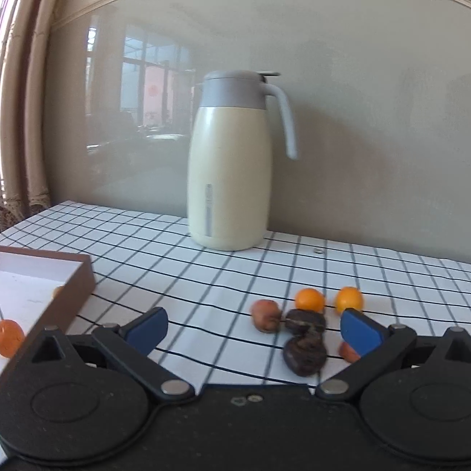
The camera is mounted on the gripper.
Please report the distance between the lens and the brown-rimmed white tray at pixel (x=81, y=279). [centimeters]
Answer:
26.4 cm
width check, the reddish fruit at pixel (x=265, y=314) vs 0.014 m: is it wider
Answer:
yes
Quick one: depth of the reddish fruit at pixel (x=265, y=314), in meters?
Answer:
0.261 m
